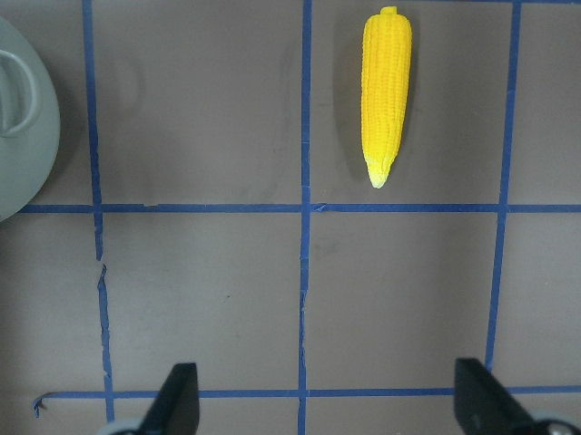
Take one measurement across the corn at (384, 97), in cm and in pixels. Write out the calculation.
Physical size ≈ 5.0 cm
Endpoints: (360, 96), (407, 98)
Size in pixels = √((407 − 360)² + (98 − 96)²) = 47 px
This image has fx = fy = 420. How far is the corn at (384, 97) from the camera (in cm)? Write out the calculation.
Distance = focal length × physical size / size in pixels = 420 × 5.0 / 47 = 44.7 cm
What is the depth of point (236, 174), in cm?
49.5
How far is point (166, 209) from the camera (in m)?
0.500
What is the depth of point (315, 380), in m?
0.541
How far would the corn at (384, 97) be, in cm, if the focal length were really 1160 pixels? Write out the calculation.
Distance = focal length × physical size / size in pixels = 1160 × 5.0 / 47 = 123.4 cm
